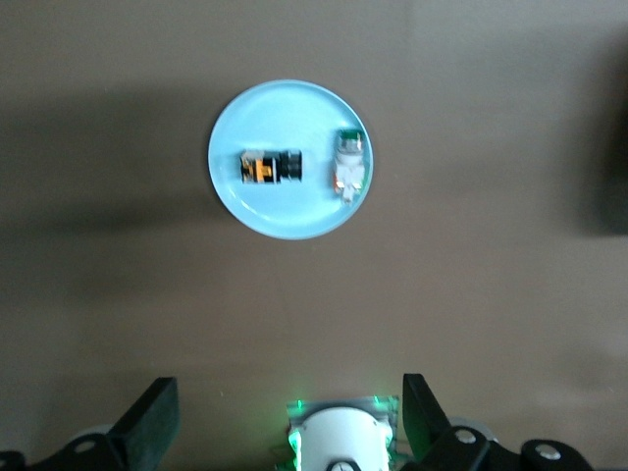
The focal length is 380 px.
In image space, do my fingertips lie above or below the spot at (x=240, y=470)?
In the picture, the fingertips are above the spot at (x=240, y=470).
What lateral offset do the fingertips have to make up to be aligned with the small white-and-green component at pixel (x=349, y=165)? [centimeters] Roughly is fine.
The lateral move that lines the hand up with the small white-and-green component at pixel (x=349, y=165) is 5 centimeters to the right.
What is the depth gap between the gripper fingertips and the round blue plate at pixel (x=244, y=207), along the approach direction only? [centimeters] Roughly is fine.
In the gripper's forward direction, the gap from the tips to the round blue plate at pixel (x=244, y=207) measures 31 centimeters.
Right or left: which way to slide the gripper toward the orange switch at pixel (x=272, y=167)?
To grasp the orange switch at pixel (x=272, y=167), the jaws have to slide left.
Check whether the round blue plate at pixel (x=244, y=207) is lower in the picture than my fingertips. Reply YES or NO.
NO.
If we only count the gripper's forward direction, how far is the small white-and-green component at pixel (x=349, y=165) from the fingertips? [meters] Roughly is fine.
Ignoring sideways offset, the small white-and-green component at pixel (x=349, y=165) is ahead of the fingertips along the gripper's axis by 0.26 meters.
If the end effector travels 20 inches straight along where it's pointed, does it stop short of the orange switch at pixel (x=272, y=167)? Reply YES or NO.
NO
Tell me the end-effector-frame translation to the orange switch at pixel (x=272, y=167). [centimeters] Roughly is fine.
Measured from the fingertips in gripper coordinates, the orange switch at pixel (x=272, y=167) lies 4 centimeters to the left, 12 centimeters up and 26 centimeters forward.
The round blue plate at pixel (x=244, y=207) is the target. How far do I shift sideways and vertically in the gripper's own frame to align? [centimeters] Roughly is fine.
The sideways and vertical offset from the gripper's axis to the round blue plate at pixel (x=244, y=207) is 8 centimeters to the left and 7 centimeters up.
